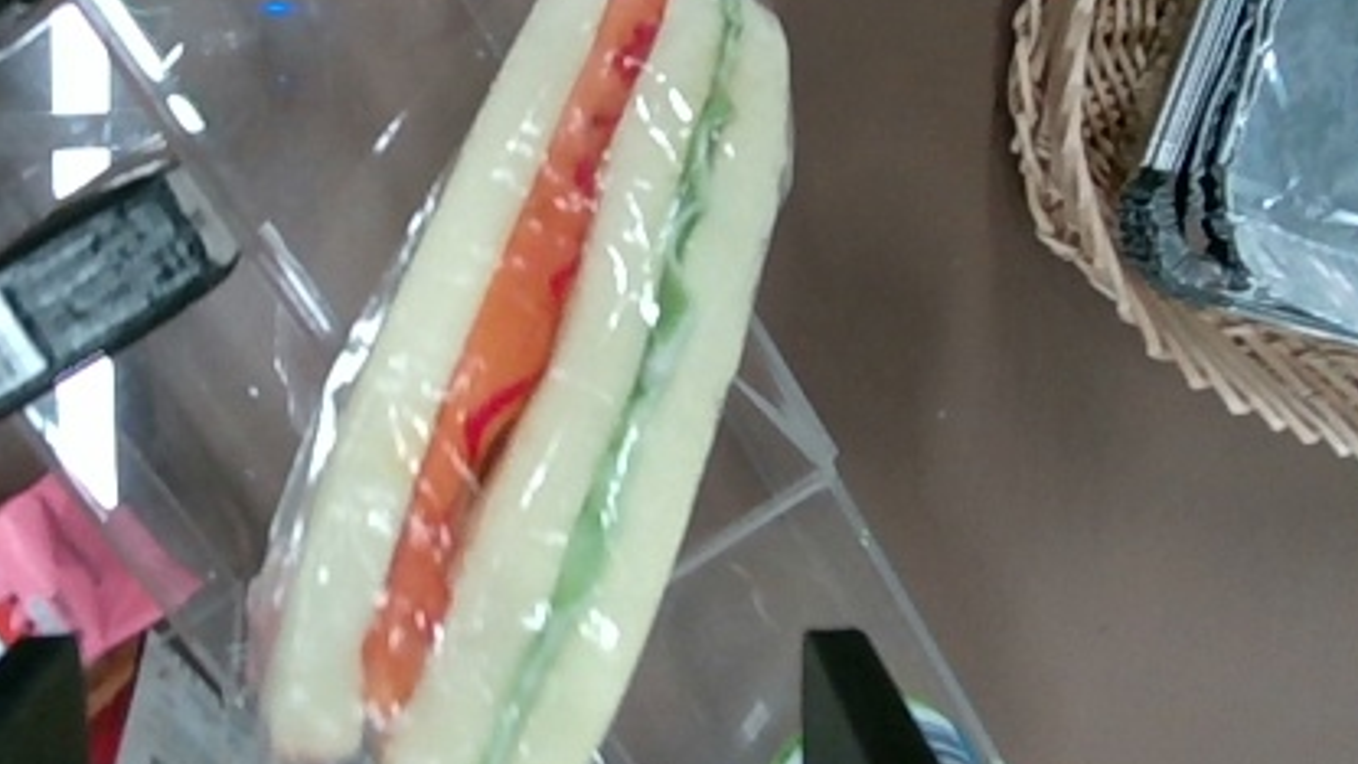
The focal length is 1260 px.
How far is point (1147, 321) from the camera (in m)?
0.37
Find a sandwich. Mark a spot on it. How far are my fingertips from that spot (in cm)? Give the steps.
Where the fingertips would meet: at (454, 646), depth ≈ 15.5 cm
Sandwich: at (533, 377), depth ≈ 18.0 cm
Forward = object depth − fingertip depth = 18.0 − 15.5 = 2.5 cm
Right of the fingertips ≈ 1.0 cm
Down from the fingertips ≈ -3.0 cm
Distance = √(forward² + right² + down²) = √(2.5² + 1.0² + (-3.0)²) = 4.0 cm
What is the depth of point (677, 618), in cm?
27.0
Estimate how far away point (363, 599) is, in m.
0.15
